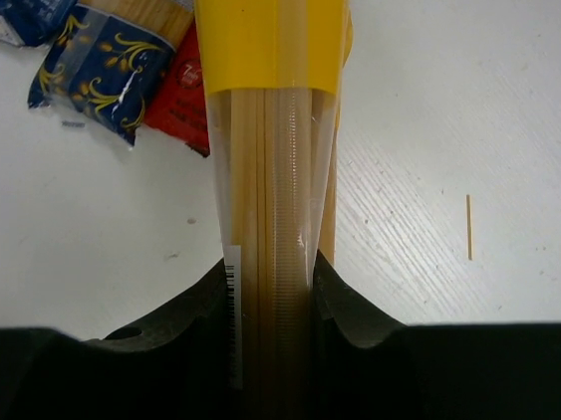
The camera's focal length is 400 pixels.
- The spot at column 411, row 166 is how far from the camera in inches? Tell me briefly.
- That's 11.5 inches.
- distance from camera to the yellow bag at column 273, row 64 in inches? Tell me briefly.
- 4.5 inches or so.
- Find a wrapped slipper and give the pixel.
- I can't find the wrapped slipper in this picture.
